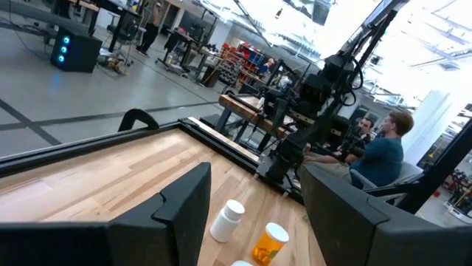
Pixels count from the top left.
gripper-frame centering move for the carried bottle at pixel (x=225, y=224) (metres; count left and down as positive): (0.033, 0.241)
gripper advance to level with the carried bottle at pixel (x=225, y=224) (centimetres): 25.1
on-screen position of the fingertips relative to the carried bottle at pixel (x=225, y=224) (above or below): above
